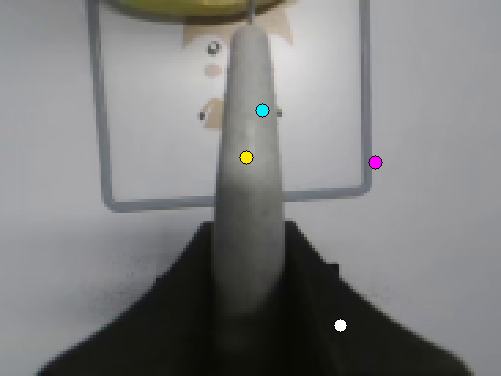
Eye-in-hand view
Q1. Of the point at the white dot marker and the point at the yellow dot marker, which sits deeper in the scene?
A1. The point at the yellow dot marker.

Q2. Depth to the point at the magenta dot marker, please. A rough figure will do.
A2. About 33 cm.

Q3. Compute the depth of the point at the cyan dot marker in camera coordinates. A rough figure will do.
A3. About 10 cm.

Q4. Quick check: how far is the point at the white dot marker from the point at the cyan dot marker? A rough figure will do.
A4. About 6 cm.

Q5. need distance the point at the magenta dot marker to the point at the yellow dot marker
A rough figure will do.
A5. About 26 cm.

